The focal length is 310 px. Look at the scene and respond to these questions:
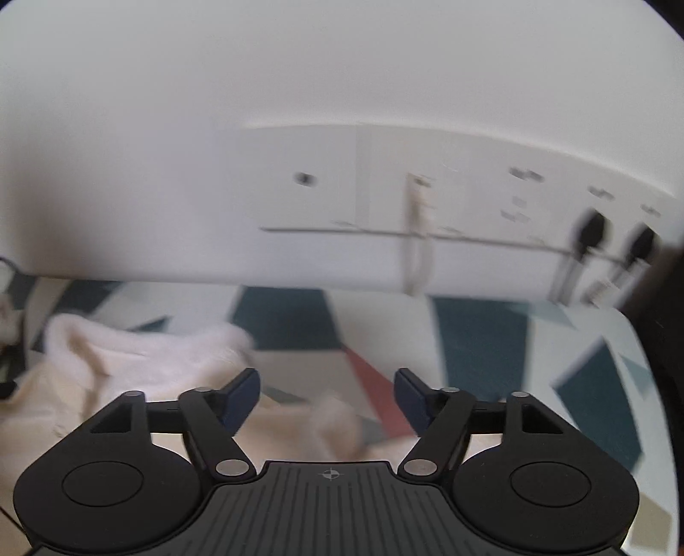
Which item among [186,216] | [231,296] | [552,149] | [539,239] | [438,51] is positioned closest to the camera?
[438,51]

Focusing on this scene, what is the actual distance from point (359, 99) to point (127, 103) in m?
0.195

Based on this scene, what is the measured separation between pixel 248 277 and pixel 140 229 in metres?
0.133

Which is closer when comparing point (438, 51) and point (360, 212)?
point (438, 51)

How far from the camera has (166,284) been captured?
0.345 metres

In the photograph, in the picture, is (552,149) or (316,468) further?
(552,149)

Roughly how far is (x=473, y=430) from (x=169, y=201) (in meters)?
0.295

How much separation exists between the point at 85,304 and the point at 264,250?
0.263 metres

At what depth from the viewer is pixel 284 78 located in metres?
0.179

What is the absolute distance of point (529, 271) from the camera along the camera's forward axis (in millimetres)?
260

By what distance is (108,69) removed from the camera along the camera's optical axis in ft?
0.562

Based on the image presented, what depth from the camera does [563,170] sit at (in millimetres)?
184

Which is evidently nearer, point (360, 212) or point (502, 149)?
point (502, 149)

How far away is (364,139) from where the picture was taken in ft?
0.671

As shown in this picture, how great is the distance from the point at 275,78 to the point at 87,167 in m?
0.226

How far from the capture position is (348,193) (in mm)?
237

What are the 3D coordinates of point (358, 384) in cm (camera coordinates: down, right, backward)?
(6.2, 2.5, -22.6)

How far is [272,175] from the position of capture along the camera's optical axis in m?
0.235

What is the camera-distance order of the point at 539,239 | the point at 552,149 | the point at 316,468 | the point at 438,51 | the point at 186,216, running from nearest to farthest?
the point at 316,468 → the point at 438,51 → the point at 552,149 → the point at 539,239 → the point at 186,216

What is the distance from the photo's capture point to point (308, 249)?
10.99 inches

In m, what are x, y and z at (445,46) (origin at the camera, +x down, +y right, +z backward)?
(-0.162, 0.078, -0.146)

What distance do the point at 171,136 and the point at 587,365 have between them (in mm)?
415

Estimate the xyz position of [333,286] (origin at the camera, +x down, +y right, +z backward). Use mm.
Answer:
(-12, 9, -298)
